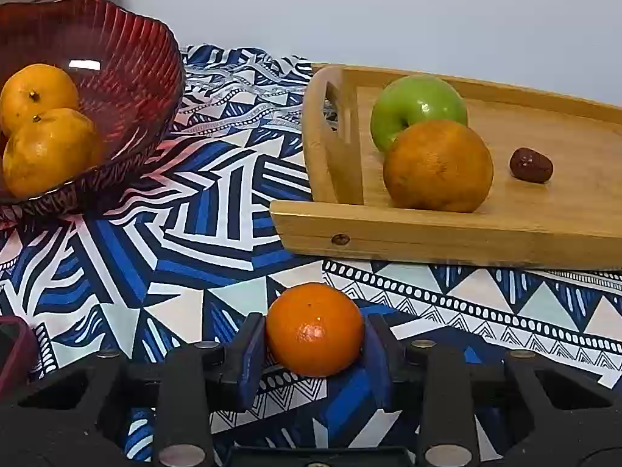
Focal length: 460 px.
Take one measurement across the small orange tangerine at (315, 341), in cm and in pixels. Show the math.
Actual size ≈ 3.2 cm
Endpoints: (315, 283), (315, 377)
Size in the image = 377 - 283 = 94 px
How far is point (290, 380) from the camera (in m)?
0.156
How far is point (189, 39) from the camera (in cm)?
57.8
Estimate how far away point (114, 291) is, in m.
0.189
